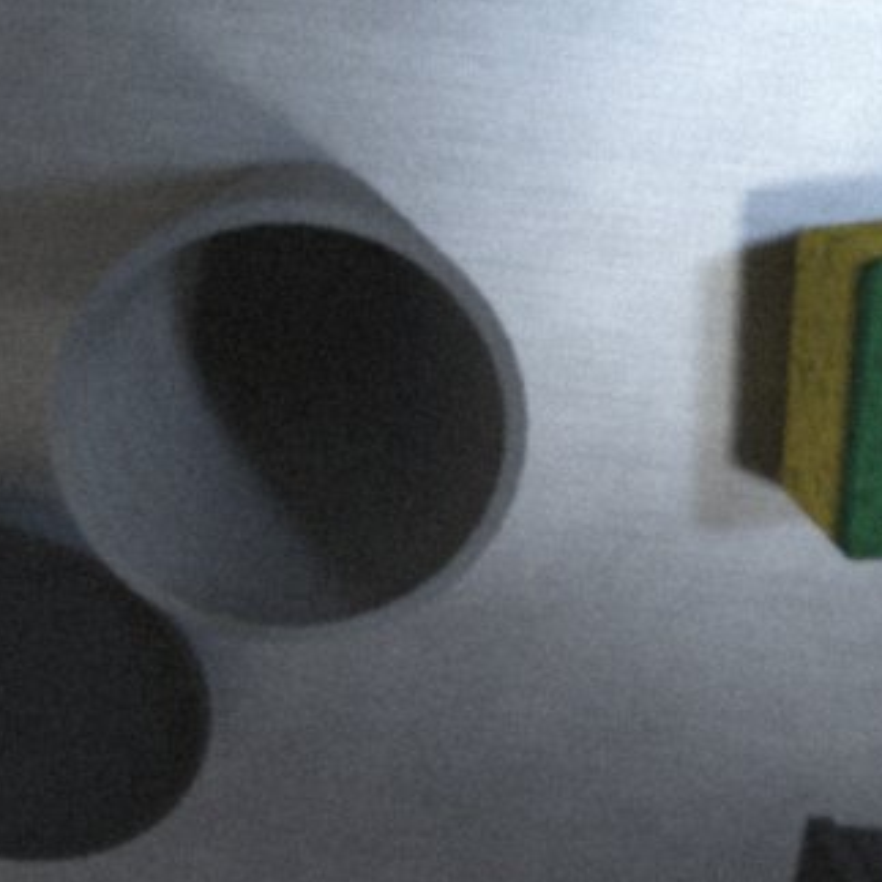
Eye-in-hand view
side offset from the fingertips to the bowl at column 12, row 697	Left: 3 inches.
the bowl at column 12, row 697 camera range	12 inches.
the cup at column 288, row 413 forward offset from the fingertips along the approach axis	5 inches.
